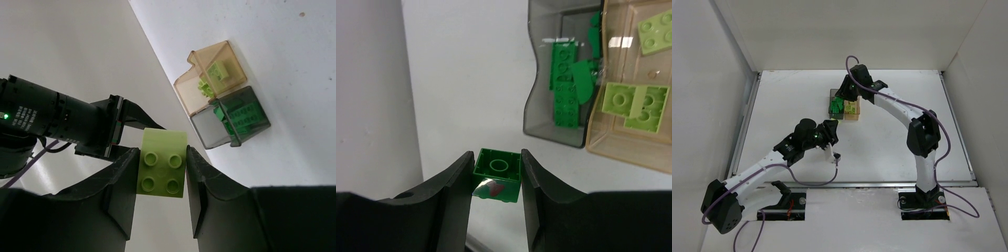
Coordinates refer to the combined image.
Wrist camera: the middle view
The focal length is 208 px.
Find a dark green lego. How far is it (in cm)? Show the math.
Pixel: (496, 176)
Edges: (493, 199), (500, 150)
Size in the image = √((500 - 493)² + (199 - 150)²) = 49 px
Actual size ≈ 3.4 cm
Depth = focal length · actual size / size in the image = 208 · 3.4 / 49 = 14.4 cm
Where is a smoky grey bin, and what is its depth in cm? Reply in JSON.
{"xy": [546, 120], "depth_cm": 29.9}
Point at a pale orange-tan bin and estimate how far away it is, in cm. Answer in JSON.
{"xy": [609, 141], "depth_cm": 23.9}
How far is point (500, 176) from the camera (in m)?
0.14
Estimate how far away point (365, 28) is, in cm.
54.0
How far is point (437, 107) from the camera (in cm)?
50.8
